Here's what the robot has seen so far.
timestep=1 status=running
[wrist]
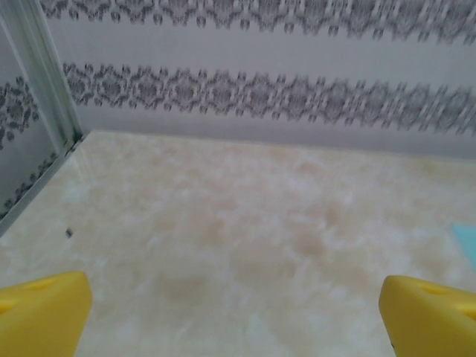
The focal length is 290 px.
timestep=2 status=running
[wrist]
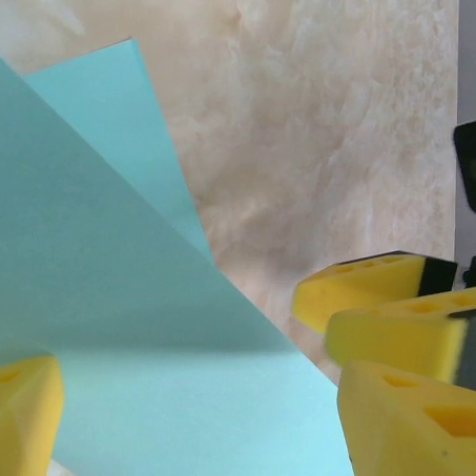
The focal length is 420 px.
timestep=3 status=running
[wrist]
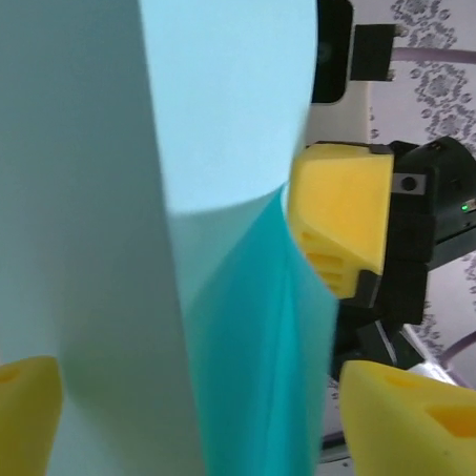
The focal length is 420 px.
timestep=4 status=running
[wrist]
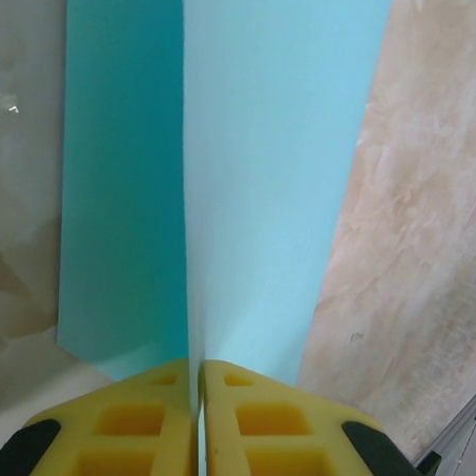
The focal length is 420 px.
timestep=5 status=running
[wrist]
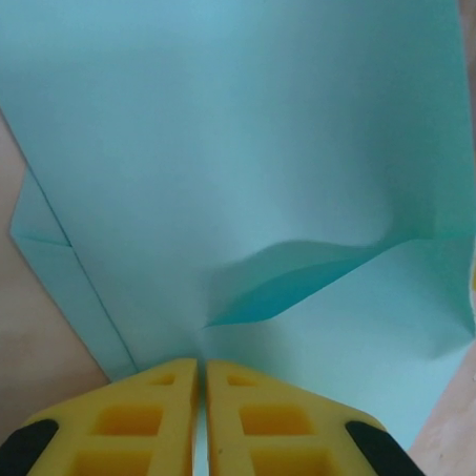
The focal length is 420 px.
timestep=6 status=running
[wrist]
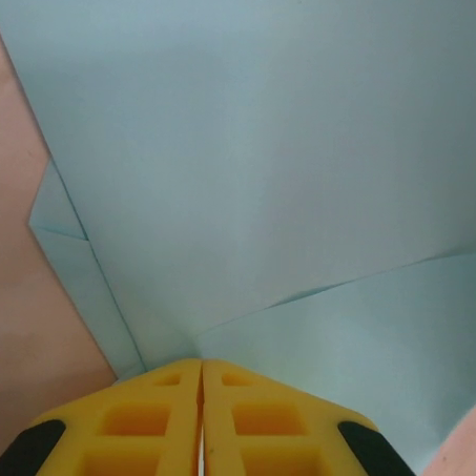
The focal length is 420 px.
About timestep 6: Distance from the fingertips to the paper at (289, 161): 2.1 inches.
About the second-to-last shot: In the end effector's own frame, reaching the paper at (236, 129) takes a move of 0.3 inches to the right, 2.0 inches up and 0.9 inches forward.
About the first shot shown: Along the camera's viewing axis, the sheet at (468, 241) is 13.8 inches out.
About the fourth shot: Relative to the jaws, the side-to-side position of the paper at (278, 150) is 0.9 inches to the right.
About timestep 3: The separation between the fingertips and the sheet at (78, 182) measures 2.0 inches.
